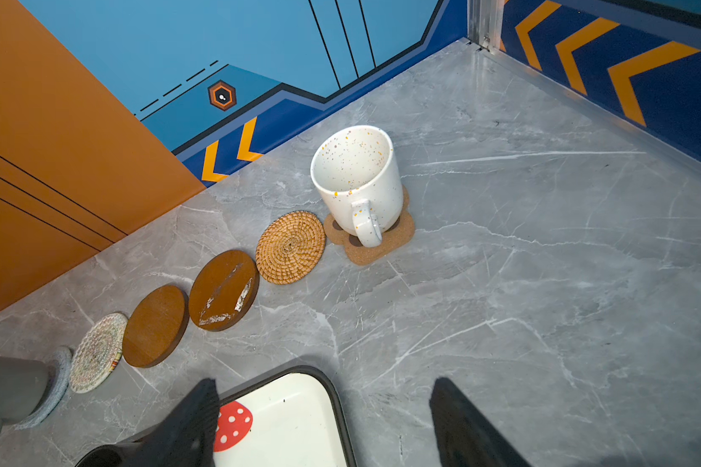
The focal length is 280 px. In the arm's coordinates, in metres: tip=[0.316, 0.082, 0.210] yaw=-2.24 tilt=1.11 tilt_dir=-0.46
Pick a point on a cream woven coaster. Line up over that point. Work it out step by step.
Cream woven coaster: pixel (292, 241)
Where the gripper would land: (414, 420)
Gap right in the image ≈ -0.132 m
Gap up in the image ≈ 0.201 m
Image right, in the arm's axes = (cos(yaw), sin(yaw)) = (cos(-2.24), sin(-2.24)) = (-0.620, -0.784)
Image up, in the arm's axes = (-sin(yaw), cos(yaw)) = (0.784, -0.620)
Move = gap right × image right + gap up × image up = -0.132 × (-0.620, -0.784) + 0.201 × (0.784, -0.620) = (0.239, -0.021) m
Target = tip + move = (0.316, 0.082) + (0.239, -0.021) = (0.555, 0.061) m
Length of the move = √(0.239² + (-0.021)²) = 0.240 m
Lined up before moving (within 0.02 m)? 0.240 ≥ 0.02, so no
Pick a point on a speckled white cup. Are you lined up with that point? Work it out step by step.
Speckled white cup: pixel (353, 166)
Where the gripper would land: (414, 420)
Gap right in the image ≈ -0.023 m
Gap up in the image ≈ 0.252 m
Image right, in the arm's axes = (cos(yaw), sin(yaw)) = (cos(-2.24), sin(-2.24)) = (-0.620, -0.784)
Image up, in the arm's axes = (-sin(yaw), cos(yaw)) = (0.784, -0.620)
Move = gap right × image right + gap up × image up = -0.023 × (-0.620, -0.784) + 0.252 × (0.784, -0.620) = (0.212, -0.138) m
Target = tip + move = (0.316, 0.082) + (0.212, -0.138) = (0.528, -0.056) m
Length of the move = √(0.212² + (-0.138)²) = 0.253 m
Lined up (within 0.02 m)? 0.253 ≥ 0.02, so no
